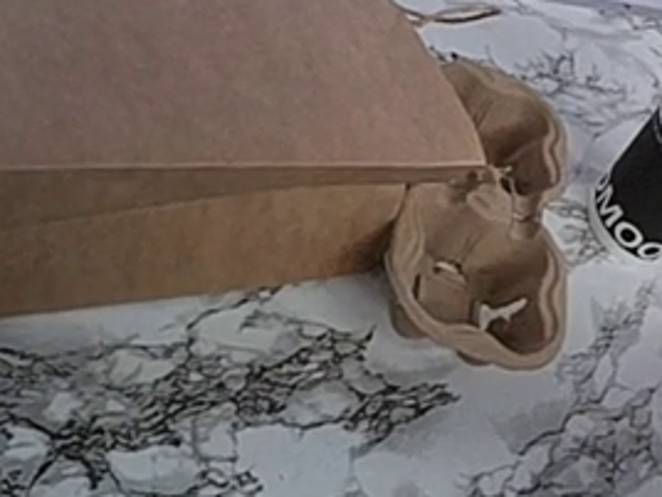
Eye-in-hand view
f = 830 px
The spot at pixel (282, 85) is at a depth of 0.329 metres.
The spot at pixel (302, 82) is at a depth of 0.333 metres.
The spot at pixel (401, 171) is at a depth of 0.340 metres.
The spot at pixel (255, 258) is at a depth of 0.396 metres.
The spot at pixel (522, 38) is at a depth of 0.639 metres.
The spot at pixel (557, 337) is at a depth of 0.421 metres.
